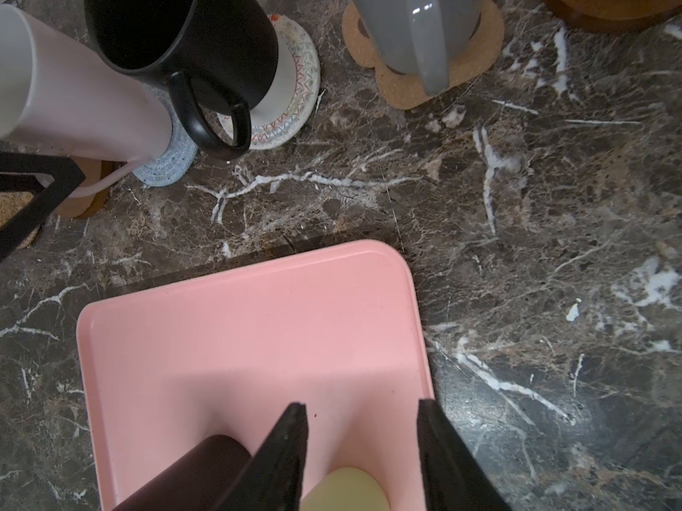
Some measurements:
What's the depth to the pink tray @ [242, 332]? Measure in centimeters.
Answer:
27cm.
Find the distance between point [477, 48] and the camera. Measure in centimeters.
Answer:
19cm.
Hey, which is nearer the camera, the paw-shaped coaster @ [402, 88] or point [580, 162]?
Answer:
Point [580, 162].
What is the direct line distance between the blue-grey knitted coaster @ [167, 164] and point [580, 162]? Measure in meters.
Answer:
0.35m.
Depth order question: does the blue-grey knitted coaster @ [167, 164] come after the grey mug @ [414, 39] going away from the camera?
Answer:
Yep.
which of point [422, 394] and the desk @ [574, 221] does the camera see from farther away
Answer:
Point [422, 394].
